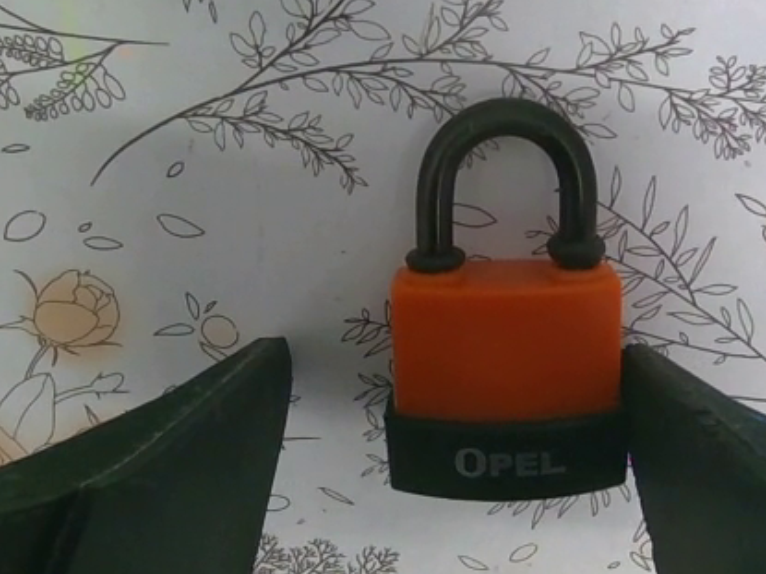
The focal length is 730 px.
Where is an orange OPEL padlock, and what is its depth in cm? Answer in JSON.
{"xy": [502, 408], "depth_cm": 13.3}
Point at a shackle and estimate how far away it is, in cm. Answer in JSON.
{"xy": [576, 248], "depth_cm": 13.2}
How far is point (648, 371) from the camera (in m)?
0.128
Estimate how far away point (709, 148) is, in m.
0.136
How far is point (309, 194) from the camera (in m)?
0.139
